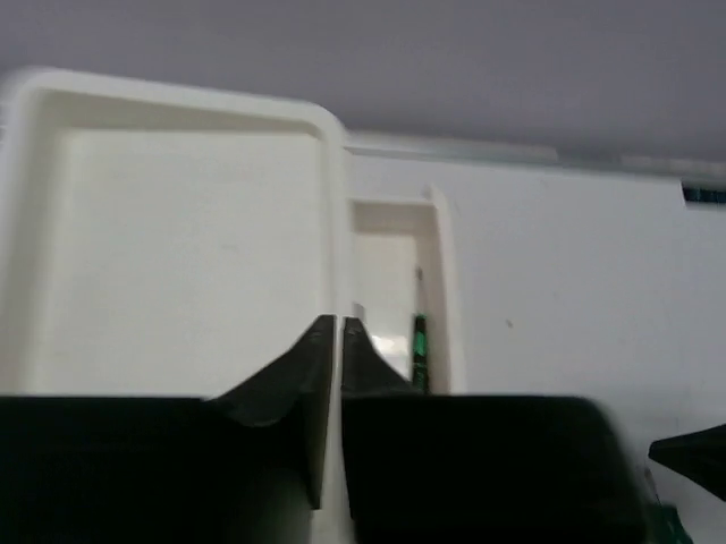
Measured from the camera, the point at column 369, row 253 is 19.1 inches away.
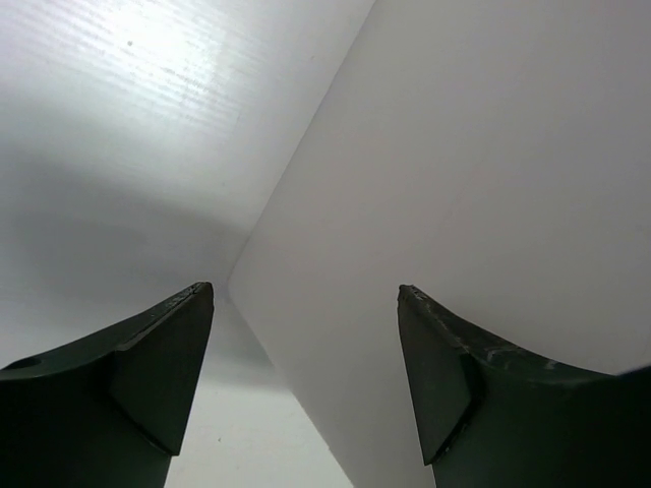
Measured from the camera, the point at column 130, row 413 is 3.4 inches away.
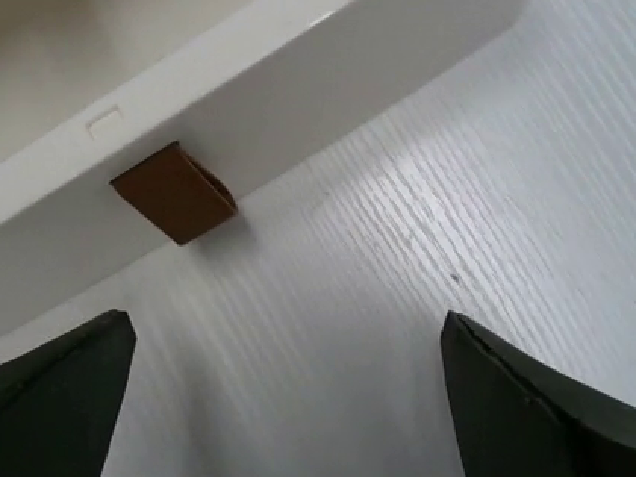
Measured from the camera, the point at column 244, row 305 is 7.9 inches away.
